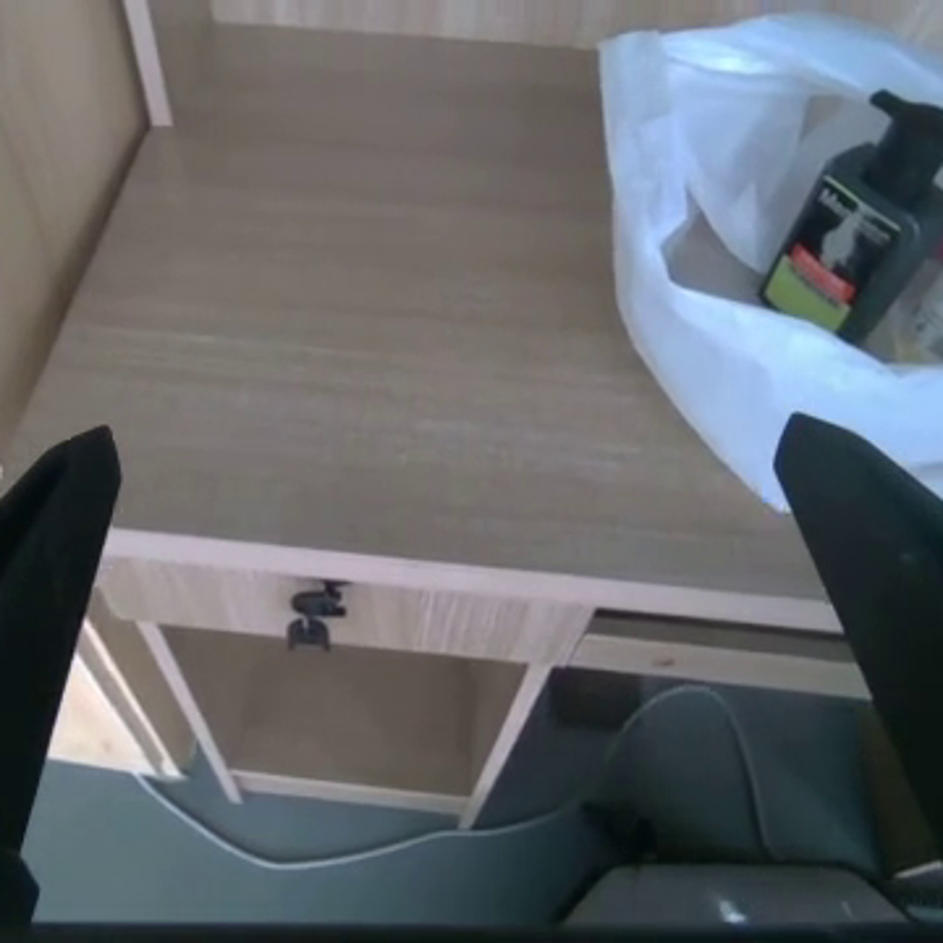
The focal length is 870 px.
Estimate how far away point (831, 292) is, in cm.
45.8
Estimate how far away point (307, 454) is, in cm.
43.9
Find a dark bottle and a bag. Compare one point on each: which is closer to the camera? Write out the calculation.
Dark bottle: pixel (873, 221), depth ~ 42.0 cm
Bag: pixel (721, 147), depth ~ 47.9 cm
Comparison: 42.0 < 47.9
Closer: dark bottle
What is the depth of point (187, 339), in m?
0.483
